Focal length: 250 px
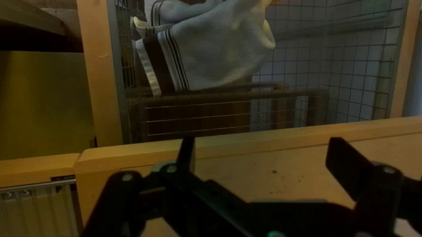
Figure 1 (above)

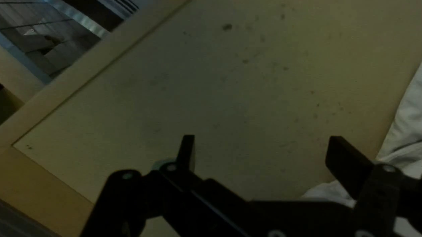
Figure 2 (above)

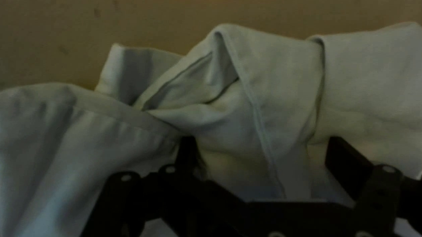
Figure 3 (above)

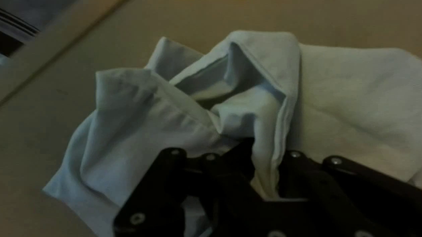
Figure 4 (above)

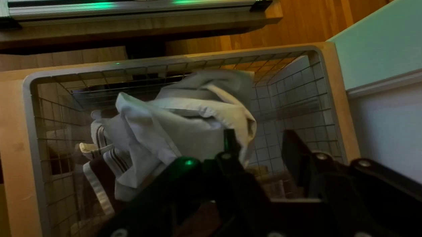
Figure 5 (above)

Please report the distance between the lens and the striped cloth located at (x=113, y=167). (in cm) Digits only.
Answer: 50.5
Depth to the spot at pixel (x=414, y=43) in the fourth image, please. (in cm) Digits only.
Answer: 24.9
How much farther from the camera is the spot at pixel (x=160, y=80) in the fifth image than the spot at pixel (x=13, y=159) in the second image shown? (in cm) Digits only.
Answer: 29.8
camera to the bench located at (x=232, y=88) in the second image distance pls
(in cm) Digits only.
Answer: 20.8
